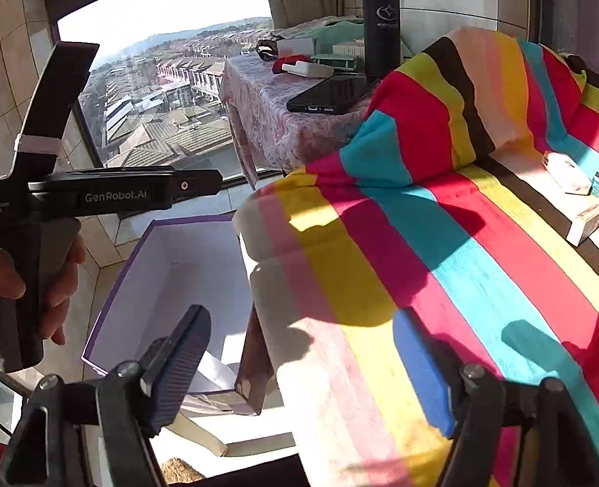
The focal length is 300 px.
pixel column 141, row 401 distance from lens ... 6.5 cm
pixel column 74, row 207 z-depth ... 9.9 cm
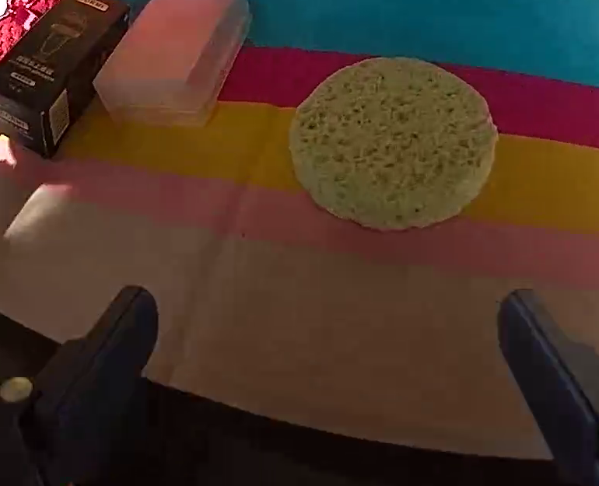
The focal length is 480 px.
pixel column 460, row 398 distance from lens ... 12.9 cm
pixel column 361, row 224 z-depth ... 16.4 cm
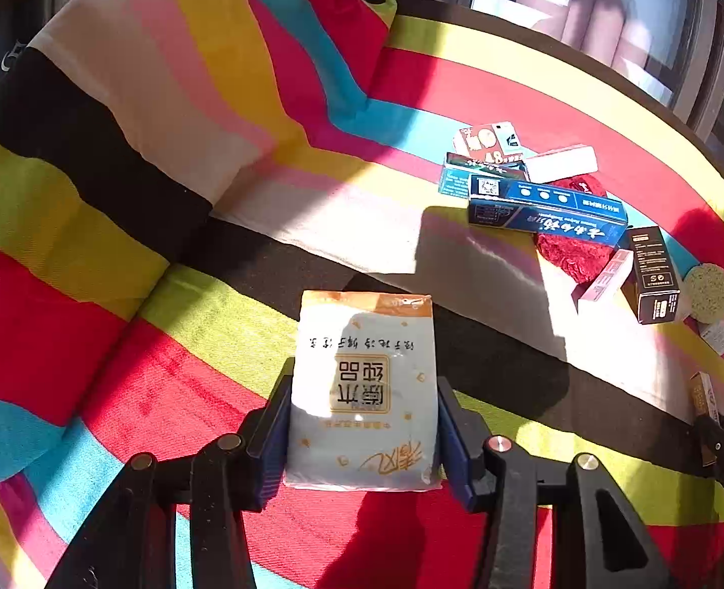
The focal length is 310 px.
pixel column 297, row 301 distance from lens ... 14.1 cm
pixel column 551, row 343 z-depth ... 14.2 cm
